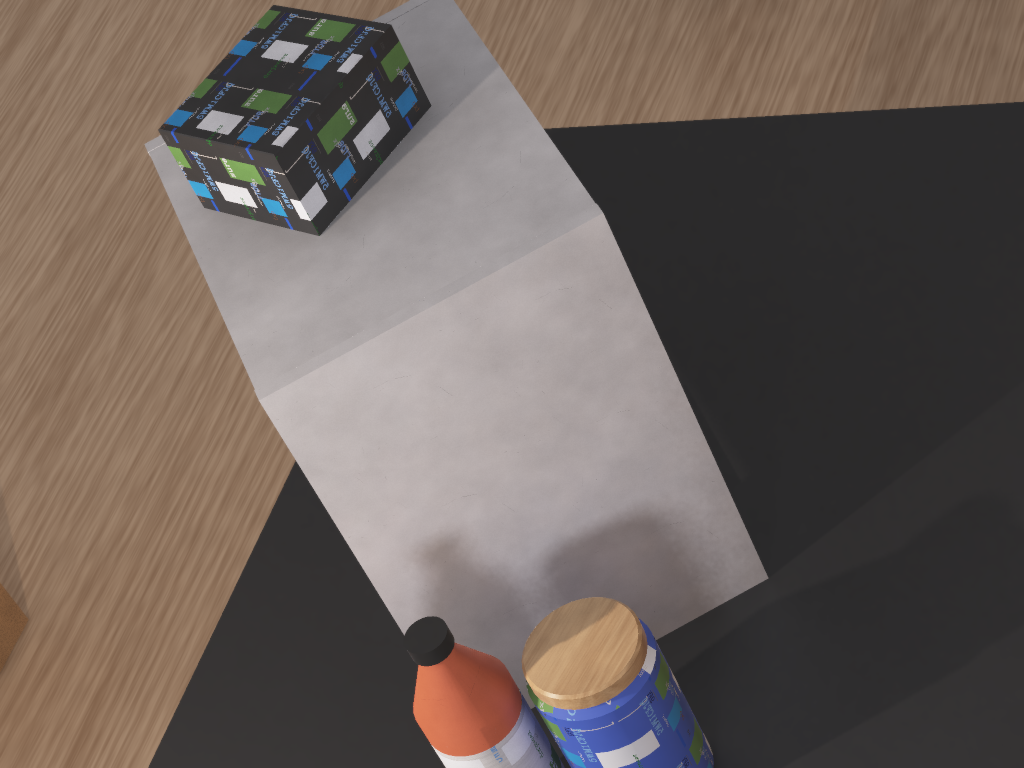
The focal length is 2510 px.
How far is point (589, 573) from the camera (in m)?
1.746
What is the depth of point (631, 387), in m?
1.660
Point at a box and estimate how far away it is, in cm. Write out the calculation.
Pixel: (296, 118)
Endpoints: (214, 209), (385, 24)
Size in the image = sqrt((385 - 214)^2 + (209 - 24)^2) = 252 px
Real size: about 17.4 cm
Distance = focal length * real size / size in the image = 2510 * 17.4 / 252 = 173.3 cm
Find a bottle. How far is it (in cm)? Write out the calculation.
Pixel: (472, 705)
Endpoints: (424, 733), (513, 680)
Size in the image = sqrt((513 - 424)^2 + (733 - 680)^2) = 104 px
Real size: about 6.7 cm
Distance = focal length * real size / size in the image = 2510 * 6.7 / 104 = 161.7 cm
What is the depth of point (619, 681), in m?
1.594
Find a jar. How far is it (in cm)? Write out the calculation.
Pixel: (610, 690)
Endpoints: (550, 731), (670, 670)
Size in the image = sqrt((670 - 550)^2 + (731 - 670)^2) = 135 px
Real size: about 8.8 cm
Distance = focal length * real size / size in the image = 2510 * 8.8 / 135 = 163.6 cm
